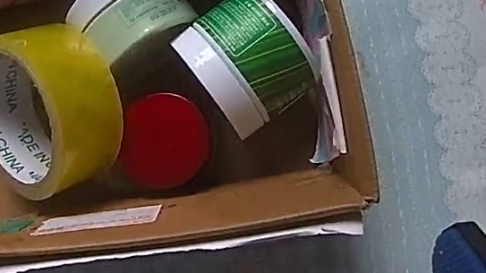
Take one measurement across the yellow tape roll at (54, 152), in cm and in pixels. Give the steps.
Physical size ≈ 8.7 cm
Edges: (11, 32), (81, 180)
Apparent size = √((81 - 11)² + (180 - 32)²) = 164 px
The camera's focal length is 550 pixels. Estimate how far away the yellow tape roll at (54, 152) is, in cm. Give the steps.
Distance from the camera = focal length × physical size / apparent size = 550 × 8.7 / 164 = 29.2 cm
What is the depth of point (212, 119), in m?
0.328
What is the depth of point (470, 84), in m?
0.327
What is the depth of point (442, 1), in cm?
33.8
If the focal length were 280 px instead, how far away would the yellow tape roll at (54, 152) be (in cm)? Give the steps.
Distance from the camera = focal length × physical size / apparent size = 280 × 8.7 / 164 = 14.9 cm
